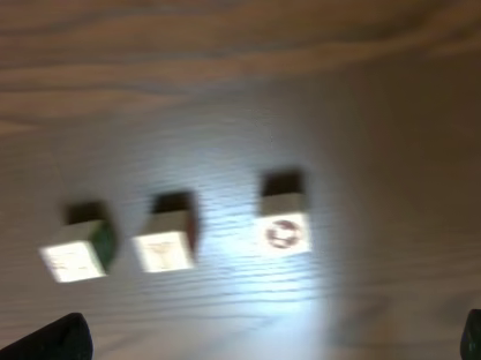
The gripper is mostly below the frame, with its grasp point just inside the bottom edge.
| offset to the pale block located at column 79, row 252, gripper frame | Left: 124 millimeters, then down: 56 millimeters, then forward: 134 millimeters |
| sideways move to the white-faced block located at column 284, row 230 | Right: 9 millimeters |
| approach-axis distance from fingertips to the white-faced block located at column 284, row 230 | 134 millimeters |
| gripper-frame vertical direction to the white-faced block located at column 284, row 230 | Down |
